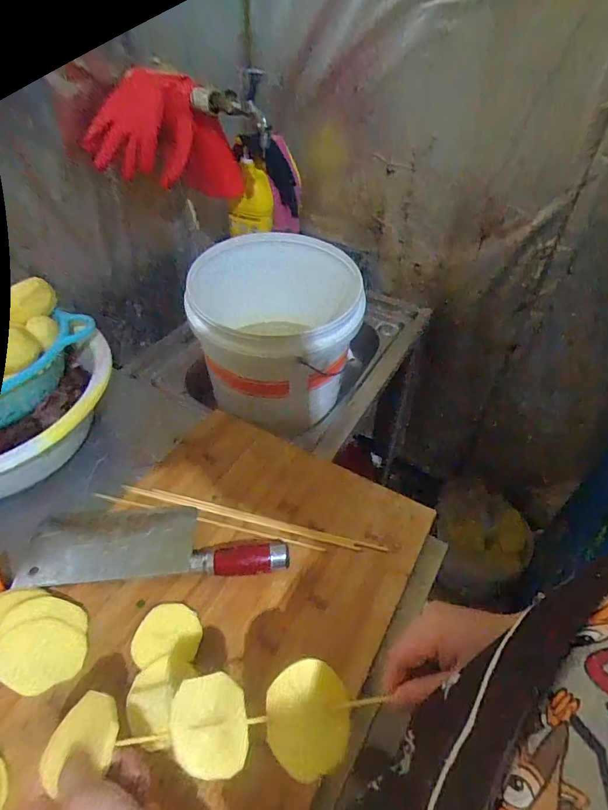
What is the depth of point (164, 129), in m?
0.89
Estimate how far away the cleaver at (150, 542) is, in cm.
52.7
